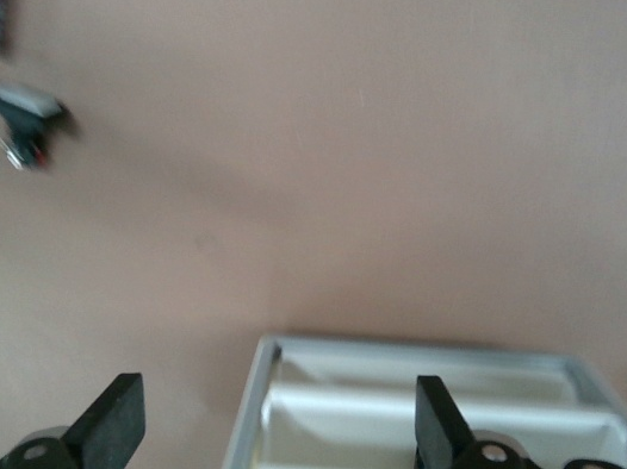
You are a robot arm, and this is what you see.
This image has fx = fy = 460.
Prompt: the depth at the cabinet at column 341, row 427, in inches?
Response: around 13.9 inches

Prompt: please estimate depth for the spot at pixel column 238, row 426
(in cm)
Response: around 32.6 centimetres

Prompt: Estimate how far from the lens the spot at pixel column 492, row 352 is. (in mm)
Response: around 417 millimetres

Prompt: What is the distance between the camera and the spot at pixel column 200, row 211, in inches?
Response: around 16.0 inches

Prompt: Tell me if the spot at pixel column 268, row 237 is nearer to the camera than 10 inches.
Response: no

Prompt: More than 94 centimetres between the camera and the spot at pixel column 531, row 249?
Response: no

